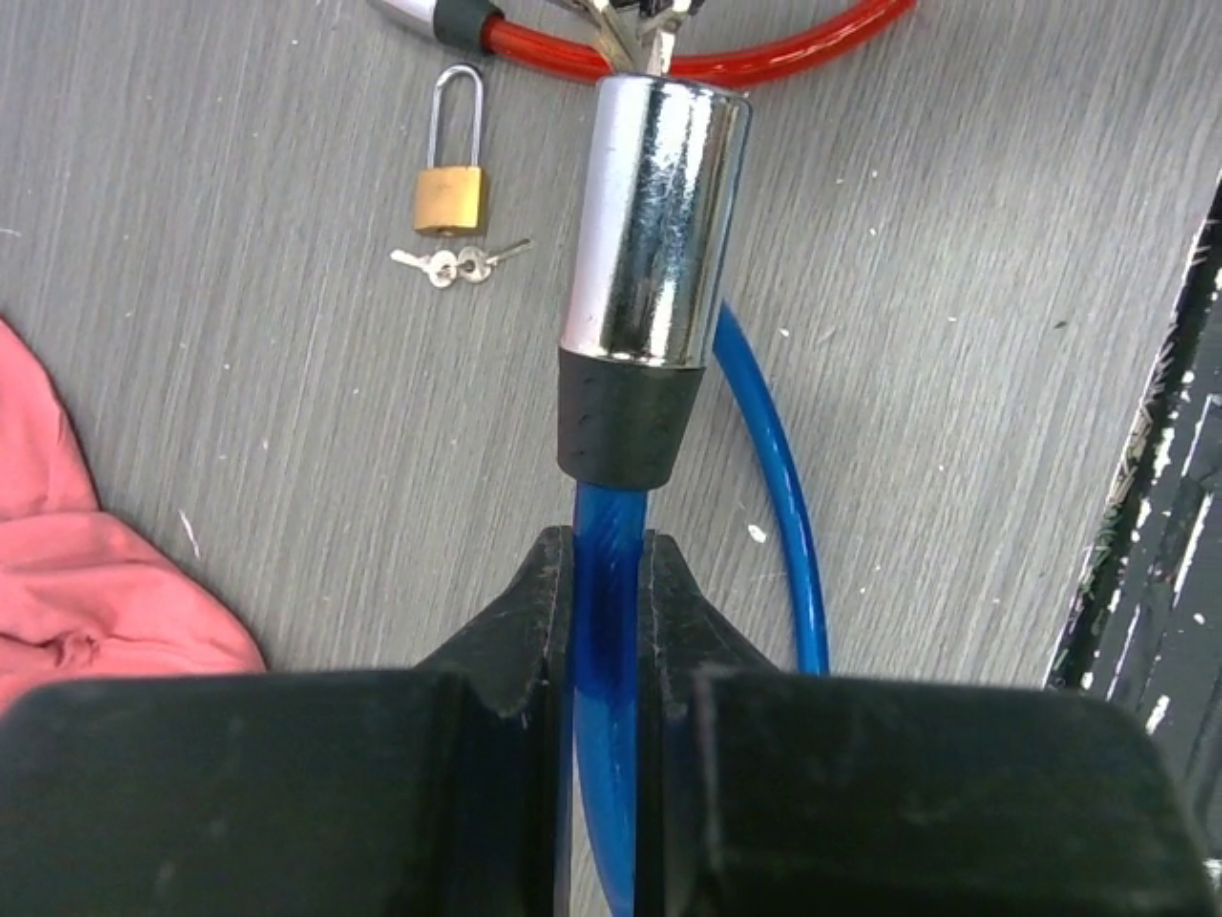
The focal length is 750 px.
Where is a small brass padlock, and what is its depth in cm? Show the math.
Position in the image: (451, 191)
Edges: (449, 236), (458, 66)
Span in the image = √((458 - 449)² + (236 - 66)²) = 170 px
Physical span ≈ 7.6 cm
Distance from the camera = focal length × physical span / span in the image = 750 × 7.6 / 170 = 33.5 cm
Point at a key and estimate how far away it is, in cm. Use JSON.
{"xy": [478, 266], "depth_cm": 32.0}
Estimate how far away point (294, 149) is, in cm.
34.1
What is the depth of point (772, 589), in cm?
29.6
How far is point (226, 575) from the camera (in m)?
0.356
